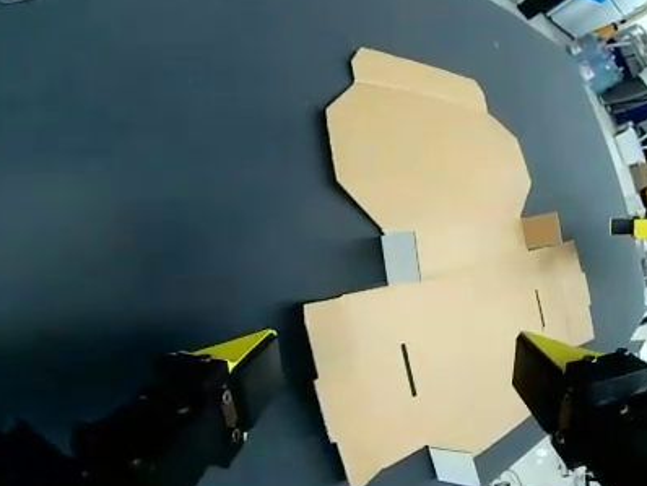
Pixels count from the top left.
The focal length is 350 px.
Query: Of the point at 182,30 and the point at 537,439, which one is farther from the camera?
Result: point at 537,439
Query: is the box @ 438,272 more distant from the lens than the point at 612,54
Result: Nope
Query: What's the distance to the point at 377,296 from the camera position? Use inches. Leave out the unit.
Result: 9.8
Query: Between the point at 358,207 and the point at 259,275, what's closest to the camera?
Result: point at 259,275
Query: what is distance of the point at 499,321 to the camera
Use inches. Leave out the unit.
Result: 11.6
Query: Please compute the straight-line distance between the box @ 438,272 and the point at 182,30. Use inches. Leave out the unit.
Result: 11.6
